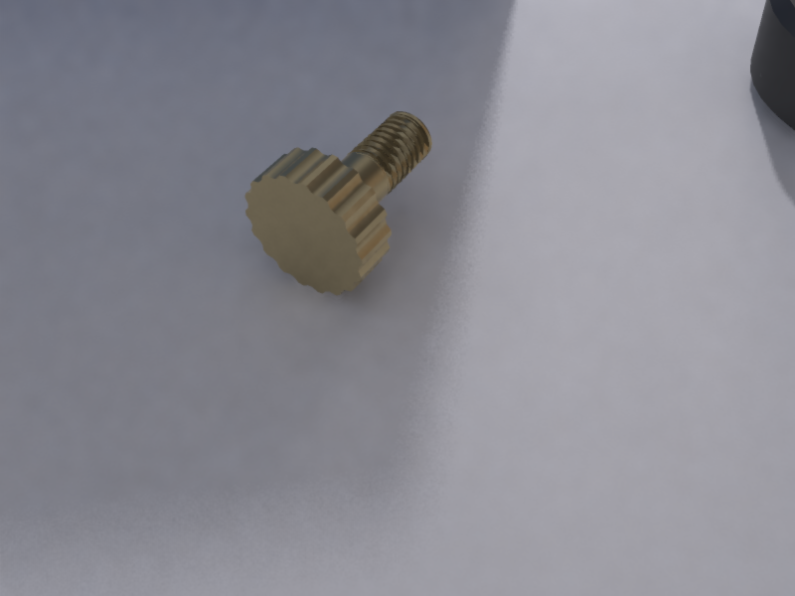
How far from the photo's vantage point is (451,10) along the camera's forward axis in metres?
0.387

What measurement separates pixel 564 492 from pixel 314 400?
2.57 inches

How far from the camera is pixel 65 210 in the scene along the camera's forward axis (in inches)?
12.43

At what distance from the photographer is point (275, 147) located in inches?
13.15

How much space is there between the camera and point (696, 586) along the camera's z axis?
22.7 centimetres

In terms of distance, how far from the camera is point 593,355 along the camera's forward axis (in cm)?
27.3

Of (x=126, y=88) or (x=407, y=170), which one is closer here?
(x=407, y=170)

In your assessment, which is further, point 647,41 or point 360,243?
point 647,41

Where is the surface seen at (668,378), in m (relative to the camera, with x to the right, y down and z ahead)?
(0.068, 0.020, 0.267)

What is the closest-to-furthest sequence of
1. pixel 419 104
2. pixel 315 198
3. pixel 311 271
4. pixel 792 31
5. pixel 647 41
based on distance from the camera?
pixel 315 198, pixel 311 271, pixel 792 31, pixel 419 104, pixel 647 41

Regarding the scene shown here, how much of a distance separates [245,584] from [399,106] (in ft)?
0.571

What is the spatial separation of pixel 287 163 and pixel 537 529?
110mm

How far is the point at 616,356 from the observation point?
0.272 meters

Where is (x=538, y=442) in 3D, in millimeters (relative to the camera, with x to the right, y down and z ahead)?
(34, 35, 254)

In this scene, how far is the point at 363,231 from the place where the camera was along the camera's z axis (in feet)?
0.875

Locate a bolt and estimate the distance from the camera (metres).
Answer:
(334,205), 0.263 metres

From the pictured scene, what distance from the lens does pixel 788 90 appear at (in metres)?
0.325
